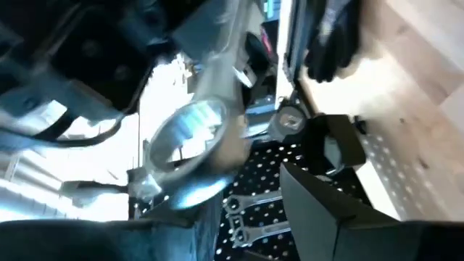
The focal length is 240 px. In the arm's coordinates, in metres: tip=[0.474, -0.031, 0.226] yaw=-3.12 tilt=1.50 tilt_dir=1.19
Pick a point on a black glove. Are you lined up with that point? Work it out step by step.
Black glove: at (334, 42)
Spot straight below the gripper: right of the image
Gap right in the image ≈ -0.155 m
Gap up in the image ≈ -0.275 m
Image right, in the arm's axes = (cos(yaw), sin(yaw)) = (cos(-3.12), sin(-3.12)) = (-1.000, -0.022)
Image up, in the arm's axes = (-sin(yaw), cos(yaw)) = (0.022, -1.000)
Move = gap right × image right + gap up × image up = -0.155 × (-1.000, -0.022) + (-0.275) × (0.022, -1.000) = (0.149, 0.278) m
Target = tip + move = (0.474, -0.031) + (0.149, 0.278) = (0.623, 0.247) m
Length of the move = √(0.149² + 0.278²) = 0.315 m
Lined up (within 0.02 m)? 0.315 ≥ 0.02, so no
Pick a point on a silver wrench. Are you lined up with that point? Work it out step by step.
Silver wrench: at (237, 203)
Spot straight below the gripper: right of the image
Gap right in the image ≈ 0.060 m, ignoring height (the point only appears left of the landing spot because of the viewpoint)
Gap up in the image ≈ -0.197 m
Image right, in the arm's axes = (cos(yaw), sin(yaw)) = (cos(-3.12), sin(-3.12)) = (-1.000, -0.022)
Image up, in the arm's axes = (-sin(yaw), cos(yaw)) = (0.022, -1.000)
Move = gap right × image right + gap up × image up = 0.060 × (-1.000, -0.022) + (-0.197) × (0.022, -1.000) = (-0.064, 0.196) m
Target = tip + move = (0.474, -0.031) + (-0.064, 0.196) = (0.410, 0.165) m
Length of the move = √((-0.064)² + 0.196²) = 0.206 m
Lined up (within 0.02 m)? 0.206 ≥ 0.02, so no
